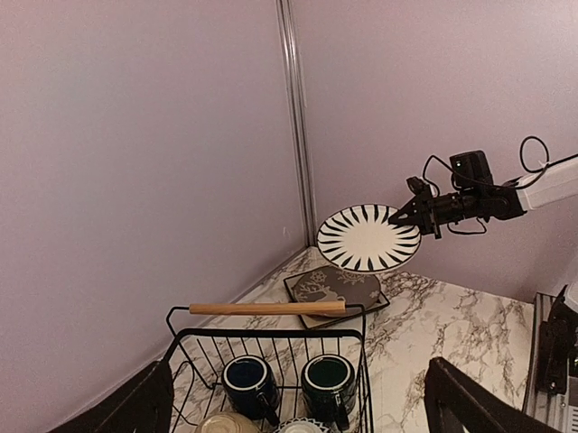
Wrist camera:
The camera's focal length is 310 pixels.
[INFO] the plate seen at [358, 239] physical width: 19.9 cm
[INFO] the beige bowl seen at [223, 421] camera depth: 37.5 cm
[INFO] the plate seen at [358, 239] camera depth: 58.6 cm
